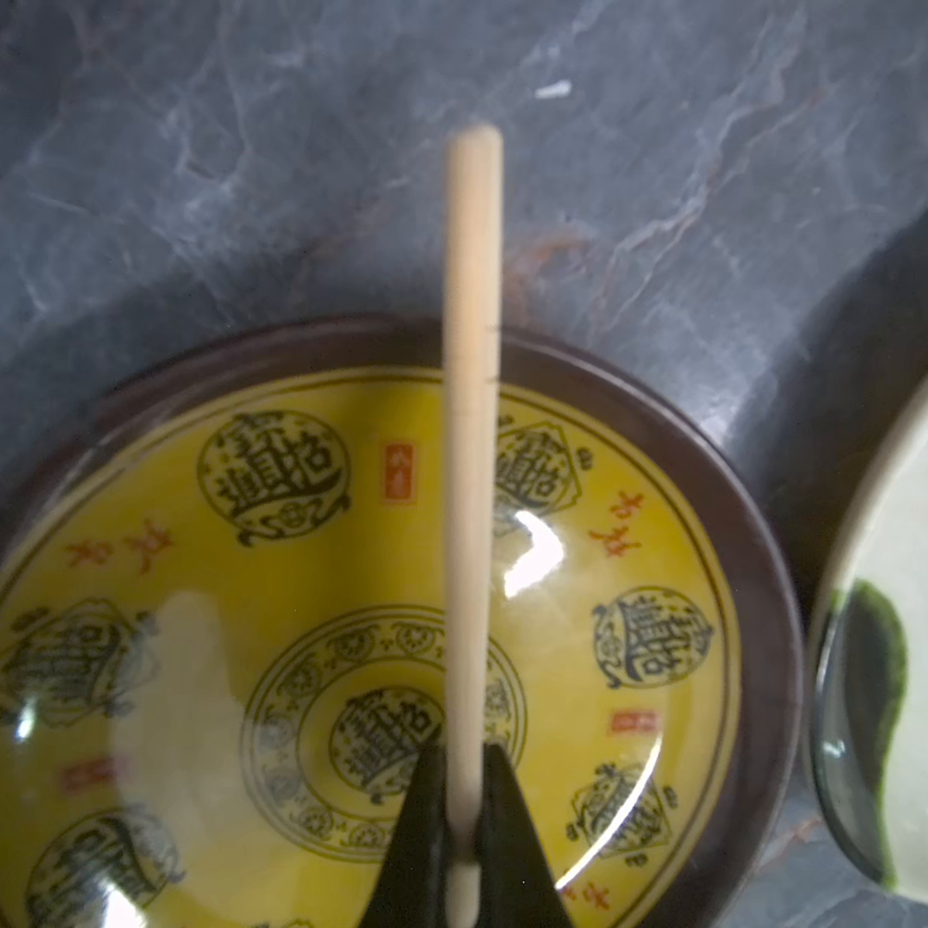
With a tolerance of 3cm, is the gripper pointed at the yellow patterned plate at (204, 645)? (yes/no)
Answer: No
